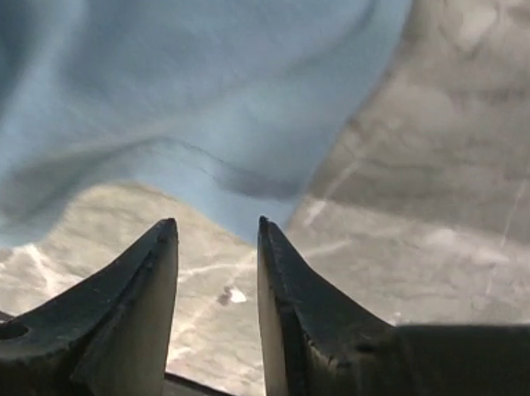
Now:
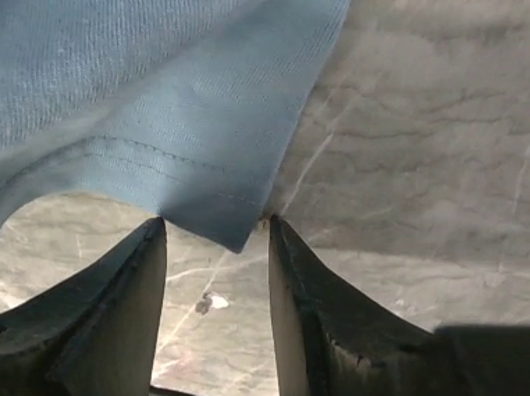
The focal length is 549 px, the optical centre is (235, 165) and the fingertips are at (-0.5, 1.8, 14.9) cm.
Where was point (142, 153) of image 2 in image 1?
[196, 156]
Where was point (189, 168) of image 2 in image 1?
[233, 174]
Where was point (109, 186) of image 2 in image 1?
[161, 182]
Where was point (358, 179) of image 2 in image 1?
[375, 201]
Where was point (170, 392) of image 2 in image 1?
[178, 378]
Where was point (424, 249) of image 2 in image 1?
[424, 268]
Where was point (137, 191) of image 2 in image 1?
[185, 188]
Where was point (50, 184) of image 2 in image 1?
[116, 173]
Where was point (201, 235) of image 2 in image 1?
[233, 233]
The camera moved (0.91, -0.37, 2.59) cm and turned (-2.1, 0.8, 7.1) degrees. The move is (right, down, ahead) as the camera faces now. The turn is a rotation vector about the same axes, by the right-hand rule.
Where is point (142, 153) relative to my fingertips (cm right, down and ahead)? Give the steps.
In image 1: (196, 156)
Lens distortion: small
Without the rotation = (196, 156) rotated by (2.1, -0.8, -7.1) degrees = (186, 141)
Disparity in x = 186 - 142 = 44 px
Pixels from centre = 186 - 235 = -49 px
Depth = (focal length * move right - pixels from centre * move ahead) / disparity = (549 * 0.91 - (-49) * 2.59) / 44 = (499.59 - (-126.91)) / 44 = 626.5 / 44 = 14.2 cm
Right of the camera = (x - centre x) * depth / focal length = (142 - 235) * 14.2 / 549 = -2.4 cm
Down from the camera = (y - centre y) * depth / focal length = (153 - 165) * 14.2 / 549 = -0.3 cm
From the fingertips = (right, down, depth) - fingertips = (-2.4, -0.3, 14.2) - (-0.5, 1.8, 14.9) = (-1.9, -2.1, -0.7) cm
Between the fingers? no
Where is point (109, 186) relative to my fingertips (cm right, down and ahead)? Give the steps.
In image 1: (161, 182)
Lens distortion: small
Without the rotation = (161, 182) rotated by (2.1, -0.8, -7.1) degrees = (155, 171)
Disparity in x = 155 - 109 = 46 px
Pixels from centre = 155 - 235 = -80 px
Depth = (focal length * move right - pixels from centre * move ahead) / disparity = (549 * 0.91 - (-80) * 2.59) / 46 = (499.59 - (-207.2)) / 46 = 706.79 / 46 = 15.4 cm
Right of the camera = (x - centre x) * depth / focal length = (109 - 235) * 15.4 / 549 = -3.5 cm
Down from the camera = (y - centre y) * depth / focal length = (186 - 165) * 15.4 / 549 = 0.6 cm
From the fingertips = (right, down, depth) - fingertips = (-3.5, 0.6, 15.4) - (-0.5, 1.8, 14.9) = (-3.0, -1.2, 0.5) cm
Between the fingers? maybe
